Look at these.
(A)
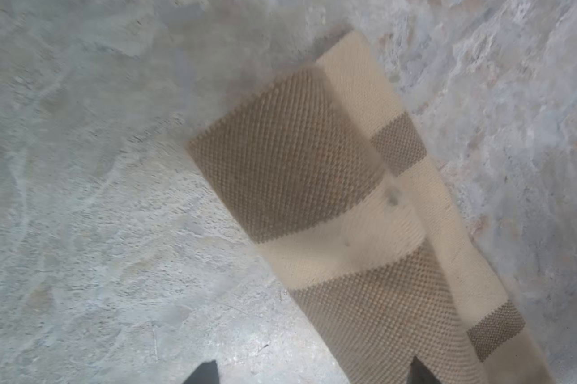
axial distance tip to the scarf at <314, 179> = 6.3 cm
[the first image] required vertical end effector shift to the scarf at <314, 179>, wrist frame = up 3.3 cm
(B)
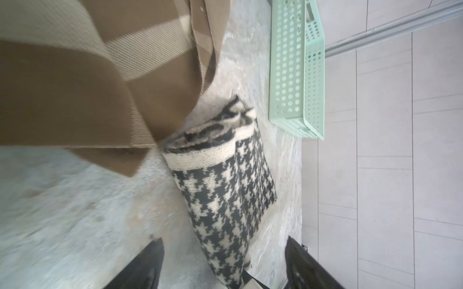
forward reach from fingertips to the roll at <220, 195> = 6.4 cm
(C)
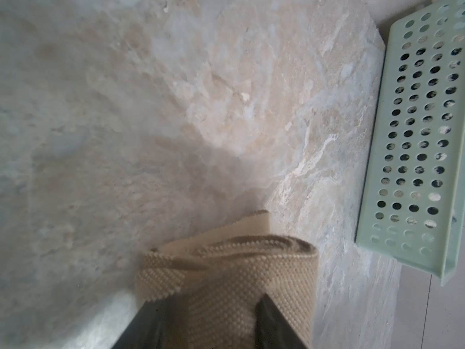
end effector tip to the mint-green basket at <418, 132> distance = 31.4 cm
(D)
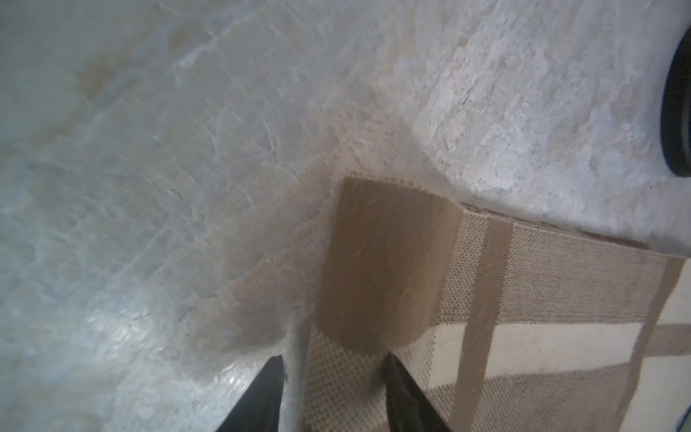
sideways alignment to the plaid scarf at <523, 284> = right 11.4 cm
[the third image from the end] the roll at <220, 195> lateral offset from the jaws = left 0.7 cm
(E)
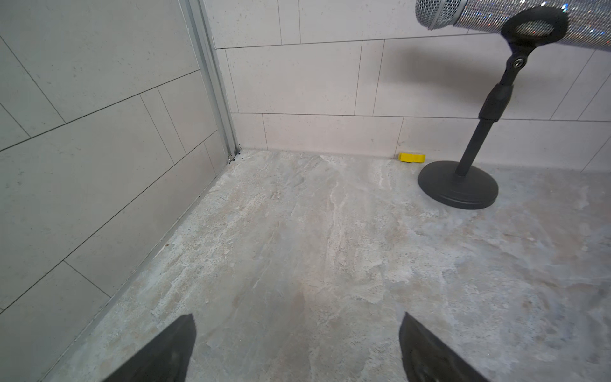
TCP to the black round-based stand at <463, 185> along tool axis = 25.1 cm
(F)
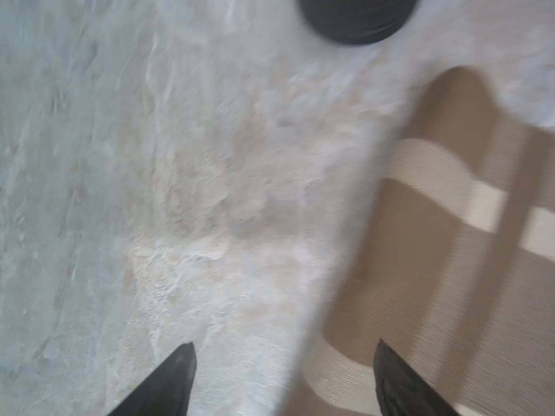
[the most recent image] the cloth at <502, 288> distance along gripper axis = 7.3 cm
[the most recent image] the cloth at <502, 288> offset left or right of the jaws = right 16.5 cm
